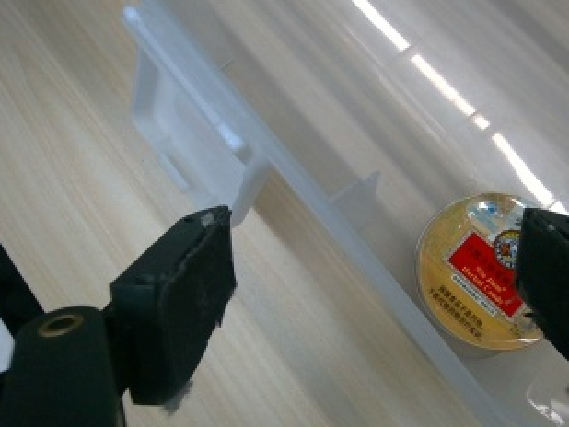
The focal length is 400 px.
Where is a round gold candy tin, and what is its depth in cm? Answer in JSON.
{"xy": [466, 251], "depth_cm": 17.7}
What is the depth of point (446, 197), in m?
0.21
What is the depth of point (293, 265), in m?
0.21
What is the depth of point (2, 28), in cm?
23.9
